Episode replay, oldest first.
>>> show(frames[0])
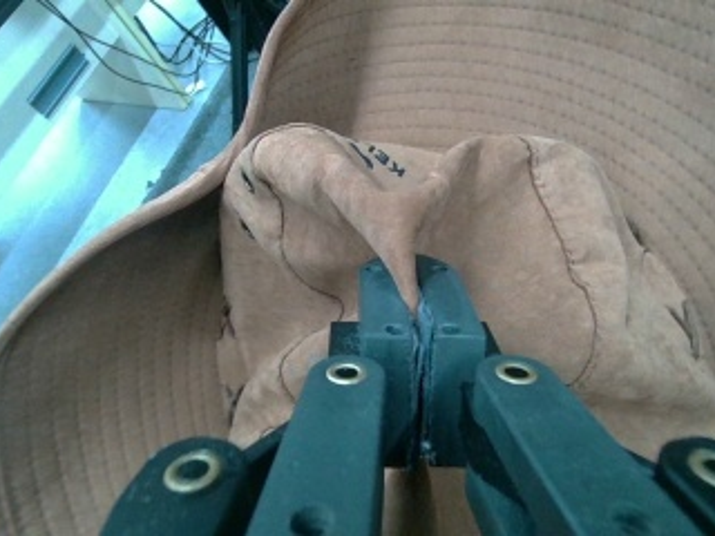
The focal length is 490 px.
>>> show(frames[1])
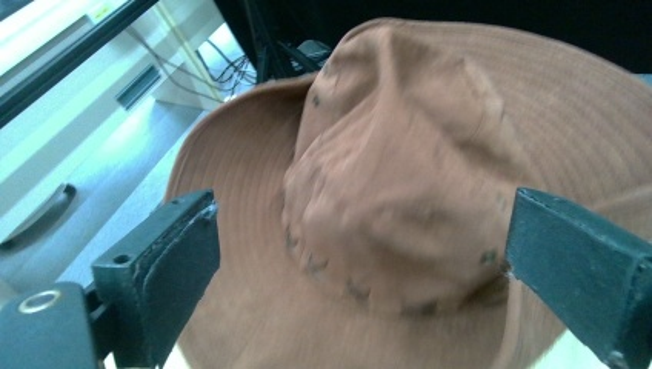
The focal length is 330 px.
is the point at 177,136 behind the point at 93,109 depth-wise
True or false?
True

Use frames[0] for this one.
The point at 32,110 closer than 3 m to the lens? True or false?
True

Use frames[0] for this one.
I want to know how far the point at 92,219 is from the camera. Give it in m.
1.59

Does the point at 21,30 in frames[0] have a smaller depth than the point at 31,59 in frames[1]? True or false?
False

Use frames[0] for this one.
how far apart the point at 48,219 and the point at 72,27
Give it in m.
0.68

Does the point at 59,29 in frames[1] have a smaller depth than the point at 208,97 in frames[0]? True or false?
True

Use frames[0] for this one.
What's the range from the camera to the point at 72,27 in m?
1.27

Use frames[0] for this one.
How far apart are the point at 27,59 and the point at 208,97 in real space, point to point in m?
0.58

